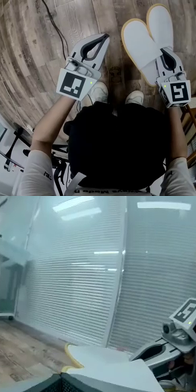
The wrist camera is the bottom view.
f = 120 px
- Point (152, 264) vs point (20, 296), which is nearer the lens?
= point (152, 264)
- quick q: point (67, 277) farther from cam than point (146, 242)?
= yes
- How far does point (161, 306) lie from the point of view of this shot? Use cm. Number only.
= 81.1
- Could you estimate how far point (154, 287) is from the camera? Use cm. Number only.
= 83.6
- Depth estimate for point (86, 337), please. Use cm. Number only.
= 89.7
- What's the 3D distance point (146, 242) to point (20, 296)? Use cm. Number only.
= 129.3
